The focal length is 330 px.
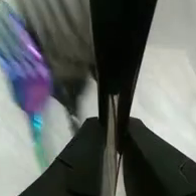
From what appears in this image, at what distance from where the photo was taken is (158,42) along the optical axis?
15.7 cm

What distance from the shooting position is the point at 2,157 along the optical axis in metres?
0.20

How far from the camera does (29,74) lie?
0.17 metres

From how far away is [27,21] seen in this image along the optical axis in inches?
6.41

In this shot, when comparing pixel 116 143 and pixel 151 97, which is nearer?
pixel 116 143

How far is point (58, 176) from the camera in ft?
0.22

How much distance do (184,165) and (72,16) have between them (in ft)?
0.34

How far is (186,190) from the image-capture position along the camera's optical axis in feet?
0.21

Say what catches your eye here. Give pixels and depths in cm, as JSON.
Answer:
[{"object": "dark grey metal fork", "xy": [68, 60], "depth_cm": 16.8}]

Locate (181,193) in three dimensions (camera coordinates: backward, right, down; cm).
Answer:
(-6.4, 1.6, 1.8)

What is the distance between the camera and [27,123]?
7.38 inches

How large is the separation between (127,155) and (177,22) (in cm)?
8.1

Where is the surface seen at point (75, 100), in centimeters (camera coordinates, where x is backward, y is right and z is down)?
(-17.7, -1.2, 0.1)

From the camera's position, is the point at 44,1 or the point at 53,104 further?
the point at 53,104

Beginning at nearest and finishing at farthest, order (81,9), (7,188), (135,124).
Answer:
(135,124)
(81,9)
(7,188)

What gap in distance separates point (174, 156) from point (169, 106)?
0.299 feet

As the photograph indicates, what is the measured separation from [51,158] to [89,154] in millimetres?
122

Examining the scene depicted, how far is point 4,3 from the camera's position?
16.1 cm
